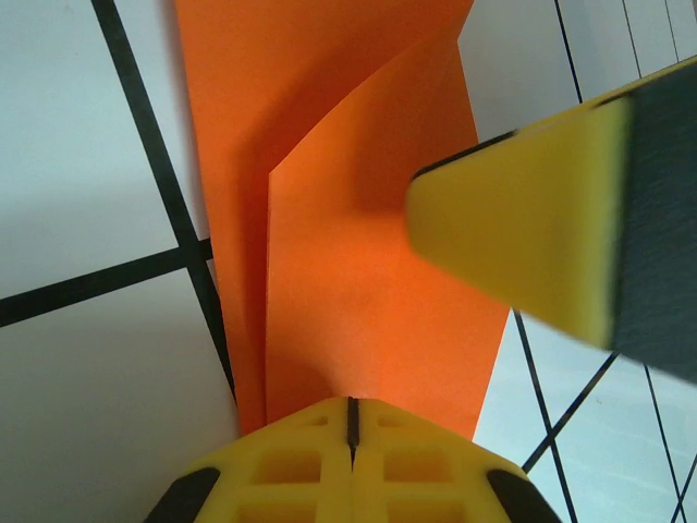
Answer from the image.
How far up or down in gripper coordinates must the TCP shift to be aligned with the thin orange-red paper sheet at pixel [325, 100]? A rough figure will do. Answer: 6 cm up
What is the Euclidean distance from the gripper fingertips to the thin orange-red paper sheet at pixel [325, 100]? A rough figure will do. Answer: about 7 cm
